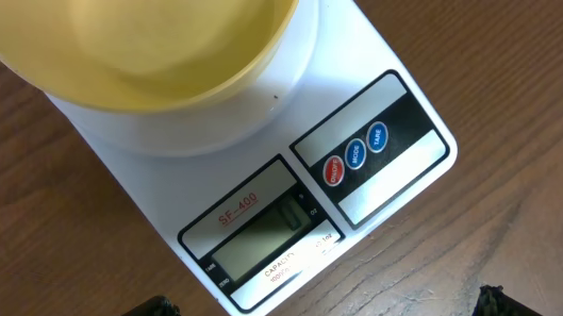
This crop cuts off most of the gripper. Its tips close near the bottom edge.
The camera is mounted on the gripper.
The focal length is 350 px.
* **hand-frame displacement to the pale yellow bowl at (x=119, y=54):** Left by 92 millimetres, up by 60 millimetres, forward by 93 millimetres.
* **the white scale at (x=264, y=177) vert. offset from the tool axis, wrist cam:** Up by 2 millimetres.
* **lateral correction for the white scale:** Left by 32 millimetres.
